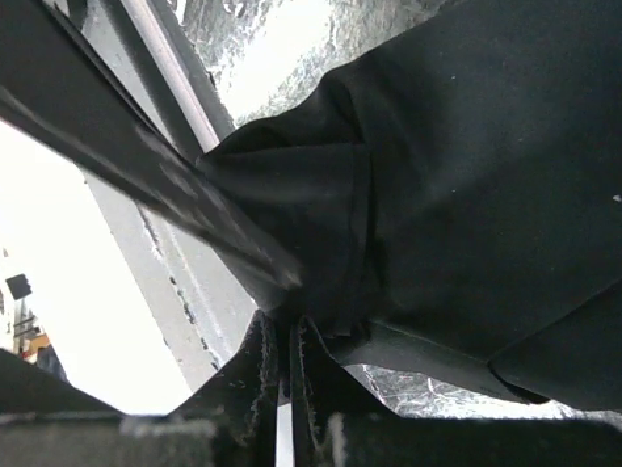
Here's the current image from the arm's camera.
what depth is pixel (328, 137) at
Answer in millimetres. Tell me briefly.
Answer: In camera coordinates, pixel (328, 137) has a depth of 127 millimetres.
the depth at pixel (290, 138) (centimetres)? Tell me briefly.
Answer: The camera is separated from pixel (290, 138) by 12.7 centimetres.
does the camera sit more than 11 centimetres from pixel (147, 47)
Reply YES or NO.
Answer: YES
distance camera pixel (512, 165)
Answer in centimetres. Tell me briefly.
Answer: The camera sees pixel (512, 165) at a depth of 10.4 centimetres.
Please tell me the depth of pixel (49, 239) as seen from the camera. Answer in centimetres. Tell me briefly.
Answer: Pixel (49, 239) lies at roughly 44.6 centimetres from the camera.
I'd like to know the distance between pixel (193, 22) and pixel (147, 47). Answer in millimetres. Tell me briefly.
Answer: Pixel (193, 22) and pixel (147, 47) are 45 millimetres apart.
